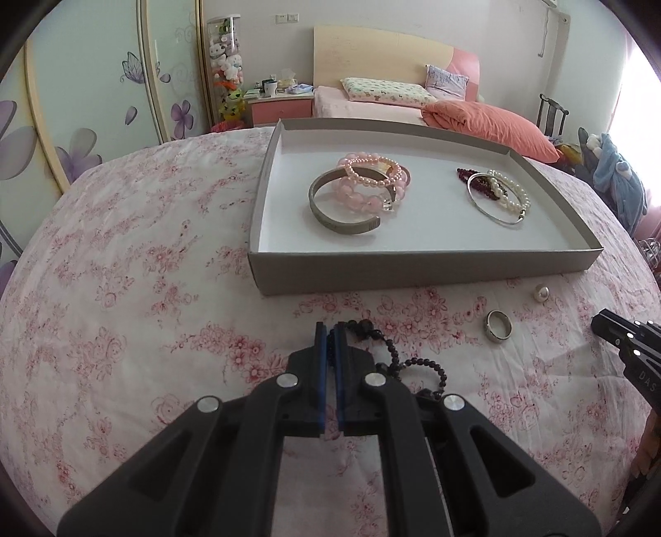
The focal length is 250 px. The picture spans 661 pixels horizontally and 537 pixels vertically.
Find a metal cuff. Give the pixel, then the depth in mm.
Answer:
(342, 225), 169 mm

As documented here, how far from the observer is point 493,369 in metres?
0.115

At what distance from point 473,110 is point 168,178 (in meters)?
1.290

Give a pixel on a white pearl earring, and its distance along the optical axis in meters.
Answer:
(541, 293), 0.140 meters

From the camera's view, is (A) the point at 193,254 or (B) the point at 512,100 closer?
(A) the point at 193,254

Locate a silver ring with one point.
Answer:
(499, 326)

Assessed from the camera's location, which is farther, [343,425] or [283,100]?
[283,100]

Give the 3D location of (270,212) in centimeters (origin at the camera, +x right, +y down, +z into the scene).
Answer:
(-4.4, -4.2, 18.2)

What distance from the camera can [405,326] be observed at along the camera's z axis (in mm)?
134

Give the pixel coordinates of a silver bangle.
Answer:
(491, 215)

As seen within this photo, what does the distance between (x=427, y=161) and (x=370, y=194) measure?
0.403ft

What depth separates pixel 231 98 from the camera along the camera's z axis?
148.3 cm

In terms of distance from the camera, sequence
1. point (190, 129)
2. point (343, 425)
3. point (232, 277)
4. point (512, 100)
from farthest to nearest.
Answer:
point (512, 100) > point (190, 129) > point (232, 277) > point (343, 425)

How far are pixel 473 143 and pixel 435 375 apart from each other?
0.306 metres

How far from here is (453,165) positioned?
0.261m

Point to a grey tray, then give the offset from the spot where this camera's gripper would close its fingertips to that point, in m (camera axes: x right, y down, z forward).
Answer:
(413, 271), offset (0.045, -0.034, 0.001)

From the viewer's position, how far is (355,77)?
62.09 inches

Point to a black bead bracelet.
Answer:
[396, 359]

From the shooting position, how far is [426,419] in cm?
6.1

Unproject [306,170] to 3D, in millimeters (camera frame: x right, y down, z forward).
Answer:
(-22, -93, 227)

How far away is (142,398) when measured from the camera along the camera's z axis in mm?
96

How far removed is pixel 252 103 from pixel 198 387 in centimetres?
189.6

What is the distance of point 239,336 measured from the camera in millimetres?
126
